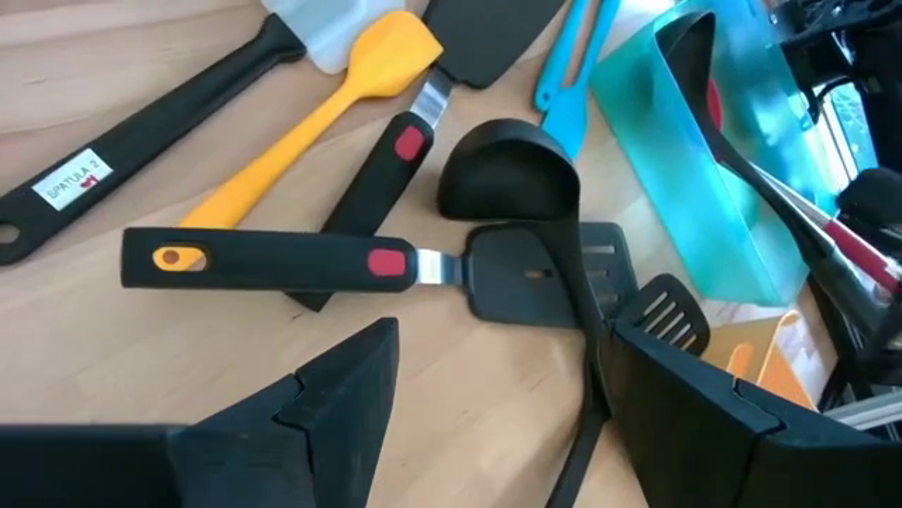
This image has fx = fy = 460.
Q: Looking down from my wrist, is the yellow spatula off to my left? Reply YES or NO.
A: YES
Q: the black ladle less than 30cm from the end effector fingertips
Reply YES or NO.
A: YES
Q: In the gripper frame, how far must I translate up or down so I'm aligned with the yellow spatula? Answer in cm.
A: up by 4.2
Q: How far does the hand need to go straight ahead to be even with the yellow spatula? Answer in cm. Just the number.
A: 15.7
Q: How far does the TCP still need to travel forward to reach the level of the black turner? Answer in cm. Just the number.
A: 9.1
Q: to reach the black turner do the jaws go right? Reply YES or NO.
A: NO
